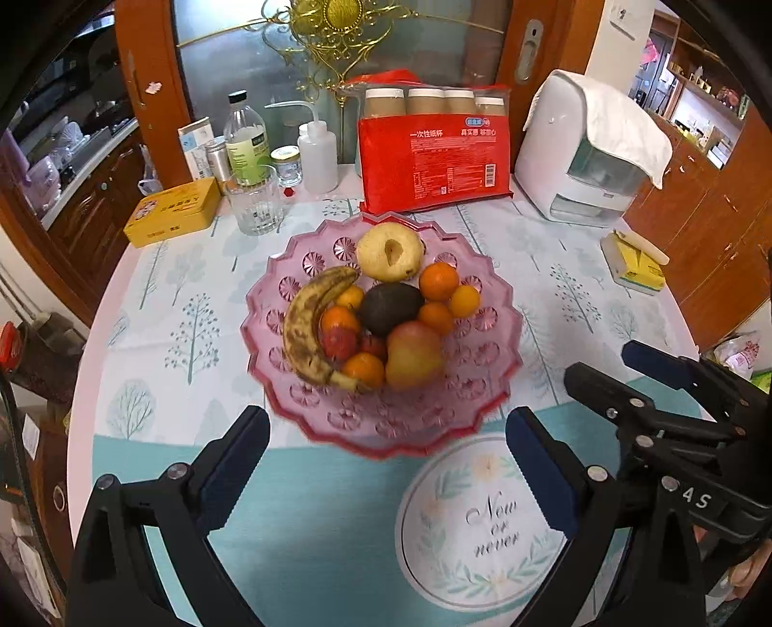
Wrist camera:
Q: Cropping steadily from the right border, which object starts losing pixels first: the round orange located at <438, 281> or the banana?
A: the round orange
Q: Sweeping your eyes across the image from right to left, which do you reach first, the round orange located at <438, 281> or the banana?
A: the round orange
